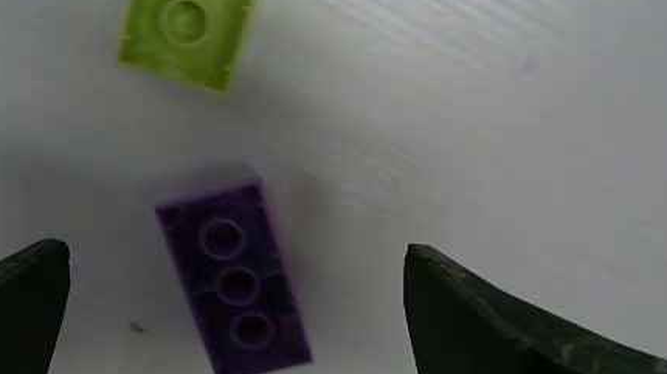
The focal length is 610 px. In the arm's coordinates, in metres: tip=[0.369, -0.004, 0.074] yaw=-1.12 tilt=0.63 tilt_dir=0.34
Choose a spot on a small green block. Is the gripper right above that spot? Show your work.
Small green block: at (193, 5)
Going straight down, the gripper lands at: (229, 217)
Error right in the image ≈ -0.010 m
Error up in the image ≈ 0.060 m
Image right, in the arm's axes = (cos(yaw), sin(yaw)) = (cos(-1.12), sin(-1.12)) = (0.436, -0.900)
Image up, in the arm's axes = (-sin(yaw), cos(yaw)) = (0.900, 0.436)
Move = error right × image right + error up × image up = -0.010 × (0.436, -0.900) + 0.060 × (0.900, 0.436) = (0.050, 0.035) m
New position = tip + move = (0.369, -0.004) + (0.050, 0.035) = (0.419, 0.031) m
Length of the move = √(0.050² + 0.035²) = 0.061 m
Lined up (within 0.02 m)? 0.061 ≥ 0.02, so no
